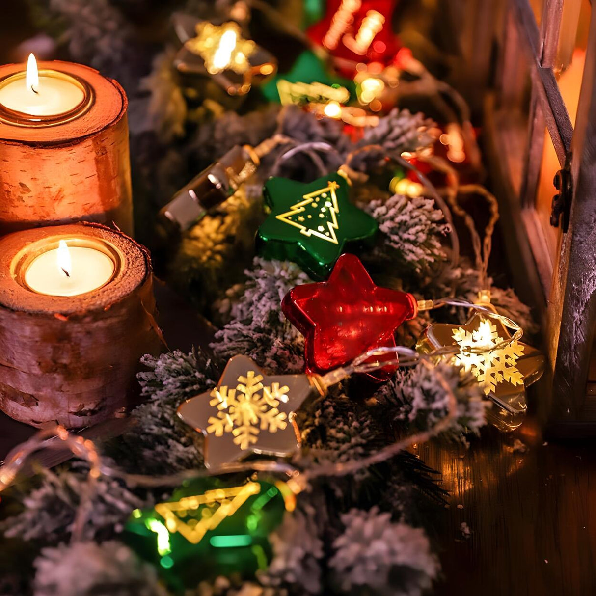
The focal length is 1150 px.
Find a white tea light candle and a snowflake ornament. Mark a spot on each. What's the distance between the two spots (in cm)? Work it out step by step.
White tea light candle: pixel (68, 270), depth ≈ 46.1 cm
Snowflake ornament: pixel (248, 413), depth ≈ 43.2 cm
Offset in the image plane ≈ 9.1 cm
Depth offset = 46.1 - 43.2 = 2.9 cm
Straight-line distance = sqrt(offset in the image plane^2 + depth offset^2) = sqrt(9.1^2 + 2.9^2) = 9.6 cm
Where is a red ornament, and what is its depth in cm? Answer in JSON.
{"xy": [345, 316], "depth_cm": 46.5}
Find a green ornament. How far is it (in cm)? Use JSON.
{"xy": [311, 223], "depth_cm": 49.6}
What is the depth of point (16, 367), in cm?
45.3
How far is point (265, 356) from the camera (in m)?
0.470
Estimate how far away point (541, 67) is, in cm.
49.9
